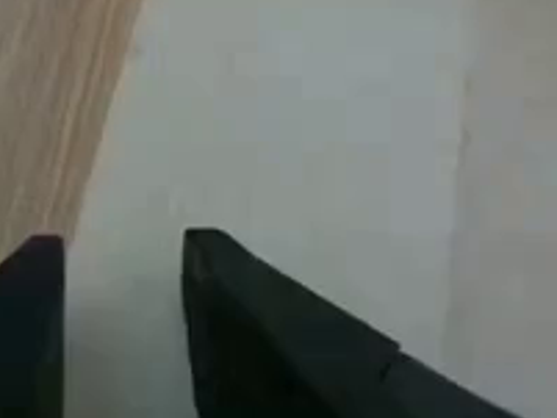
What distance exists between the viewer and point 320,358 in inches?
3.06

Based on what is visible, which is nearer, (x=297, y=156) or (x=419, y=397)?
(x=419, y=397)

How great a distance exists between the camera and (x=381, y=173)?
12.1 centimetres

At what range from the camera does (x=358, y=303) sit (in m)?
0.11

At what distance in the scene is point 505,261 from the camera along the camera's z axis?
0.12 m

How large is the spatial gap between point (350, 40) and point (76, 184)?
0.04 metres

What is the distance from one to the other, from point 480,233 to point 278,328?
4.2 centimetres

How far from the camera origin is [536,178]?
0.395ft

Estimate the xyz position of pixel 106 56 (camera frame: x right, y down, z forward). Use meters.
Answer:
(-0.025, -0.022, 0.130)

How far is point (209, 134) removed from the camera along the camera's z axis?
0.407ft

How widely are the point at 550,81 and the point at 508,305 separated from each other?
0.03 metres

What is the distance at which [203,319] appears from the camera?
0.317 ft

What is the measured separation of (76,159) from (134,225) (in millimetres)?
13

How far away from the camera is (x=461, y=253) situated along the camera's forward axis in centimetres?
11.7

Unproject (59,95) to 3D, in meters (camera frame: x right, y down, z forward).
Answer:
(-0.031, -0.016, 0.127)

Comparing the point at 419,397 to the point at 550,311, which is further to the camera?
the point at 550,311

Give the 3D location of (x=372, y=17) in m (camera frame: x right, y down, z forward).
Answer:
(0.013, -0.027, 0.131)

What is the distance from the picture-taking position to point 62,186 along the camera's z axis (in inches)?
4.77

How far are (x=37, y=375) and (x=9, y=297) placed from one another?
0.047 feet
